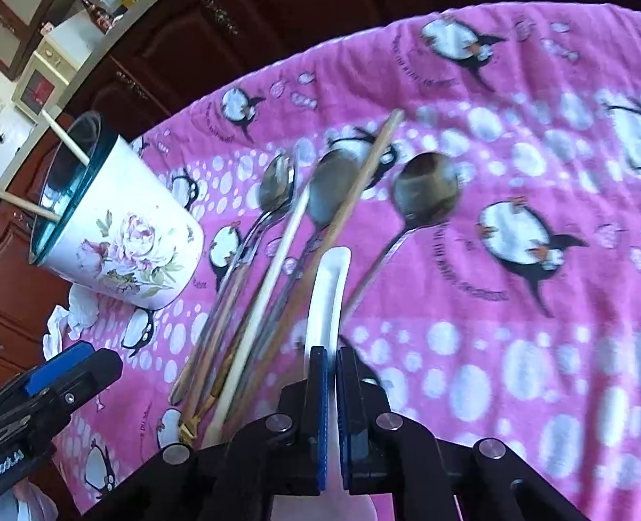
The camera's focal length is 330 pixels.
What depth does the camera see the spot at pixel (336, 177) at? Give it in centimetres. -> 20.5 cm, roughly.
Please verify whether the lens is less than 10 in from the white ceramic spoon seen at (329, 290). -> Yes.
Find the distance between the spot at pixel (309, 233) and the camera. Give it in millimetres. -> Close to 203 mm.
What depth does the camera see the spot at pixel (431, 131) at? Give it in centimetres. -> Roughly 18.9 cm.
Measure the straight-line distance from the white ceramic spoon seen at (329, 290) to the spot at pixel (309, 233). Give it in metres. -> Roughly 0.066 m in a straight line.
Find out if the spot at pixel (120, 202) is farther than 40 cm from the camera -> No.
